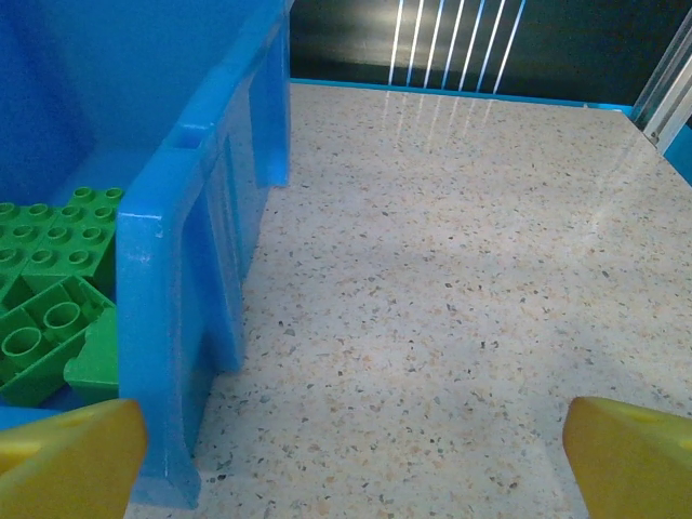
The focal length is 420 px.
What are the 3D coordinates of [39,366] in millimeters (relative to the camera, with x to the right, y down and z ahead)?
(-114, 38, 155)

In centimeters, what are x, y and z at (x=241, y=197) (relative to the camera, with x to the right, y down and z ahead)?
(-4.7, -2.9, 18.6)

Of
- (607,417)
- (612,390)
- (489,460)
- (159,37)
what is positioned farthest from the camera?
(159,37)

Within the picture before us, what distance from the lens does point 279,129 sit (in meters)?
0.249

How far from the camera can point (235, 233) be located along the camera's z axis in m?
0.181

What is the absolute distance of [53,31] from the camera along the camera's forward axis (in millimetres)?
235

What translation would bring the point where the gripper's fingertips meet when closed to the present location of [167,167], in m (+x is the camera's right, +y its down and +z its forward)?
(-0.045, -0.058, 0.008)

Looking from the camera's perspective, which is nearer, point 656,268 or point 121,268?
point 121,268

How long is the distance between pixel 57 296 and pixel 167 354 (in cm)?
11.8

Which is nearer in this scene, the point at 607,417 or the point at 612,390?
the point at 607,417

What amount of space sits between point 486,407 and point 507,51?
1.204ft

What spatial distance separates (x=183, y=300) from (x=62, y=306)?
0.083 m

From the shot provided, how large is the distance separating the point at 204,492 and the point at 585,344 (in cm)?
18.8

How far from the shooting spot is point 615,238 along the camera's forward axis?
0.274 meters

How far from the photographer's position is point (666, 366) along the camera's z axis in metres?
0.207

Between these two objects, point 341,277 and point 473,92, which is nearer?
point 341,277

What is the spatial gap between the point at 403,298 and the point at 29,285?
0.178 m

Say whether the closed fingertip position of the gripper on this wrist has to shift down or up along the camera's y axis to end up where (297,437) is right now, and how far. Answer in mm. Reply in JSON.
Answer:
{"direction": "down", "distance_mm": 35}

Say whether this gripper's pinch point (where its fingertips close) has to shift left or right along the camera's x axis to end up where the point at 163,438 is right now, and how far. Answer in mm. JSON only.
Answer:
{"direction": "left", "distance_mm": 47}

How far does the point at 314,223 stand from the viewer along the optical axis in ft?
0.857

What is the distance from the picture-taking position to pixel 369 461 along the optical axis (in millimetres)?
165

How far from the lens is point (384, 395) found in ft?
0.609

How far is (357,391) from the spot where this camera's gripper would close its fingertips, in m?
0.095

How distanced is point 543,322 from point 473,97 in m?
0.295

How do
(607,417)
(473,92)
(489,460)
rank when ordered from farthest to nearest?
(473,92) → (489,460) → (607,417)

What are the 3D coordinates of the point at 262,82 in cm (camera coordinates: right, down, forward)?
(-4.3, -9.2, 21.5)

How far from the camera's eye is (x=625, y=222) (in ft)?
0.940
